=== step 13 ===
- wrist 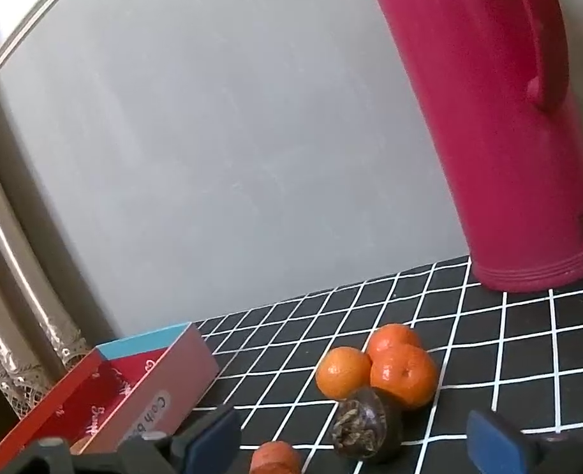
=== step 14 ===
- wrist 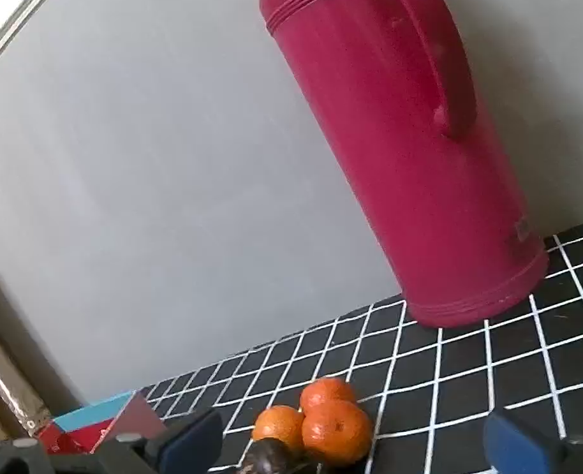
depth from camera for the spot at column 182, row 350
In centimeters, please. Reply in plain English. It's about 62.9 centimetres away.
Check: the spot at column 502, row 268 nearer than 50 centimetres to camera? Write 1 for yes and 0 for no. 1
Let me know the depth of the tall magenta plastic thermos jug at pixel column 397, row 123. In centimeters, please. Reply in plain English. Depth: 31.7 centimetres.
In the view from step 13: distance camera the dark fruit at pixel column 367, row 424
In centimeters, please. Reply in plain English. Its depth is about 24.8 centimetres.
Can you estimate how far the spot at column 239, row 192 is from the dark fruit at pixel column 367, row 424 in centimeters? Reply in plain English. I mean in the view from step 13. It comes to 38.9 centimetres.
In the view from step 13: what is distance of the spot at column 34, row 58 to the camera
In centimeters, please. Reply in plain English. Approximately 65.6 centimetres.
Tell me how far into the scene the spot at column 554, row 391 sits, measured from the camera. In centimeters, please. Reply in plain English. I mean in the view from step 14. 22.9 centimetres from the camera.
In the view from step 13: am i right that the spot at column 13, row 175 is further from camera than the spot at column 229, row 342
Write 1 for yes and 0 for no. 1
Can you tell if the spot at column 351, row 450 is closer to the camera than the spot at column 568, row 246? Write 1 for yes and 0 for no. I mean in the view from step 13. 1
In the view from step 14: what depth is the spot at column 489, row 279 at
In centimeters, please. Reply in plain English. Around 33.1 centimetres.
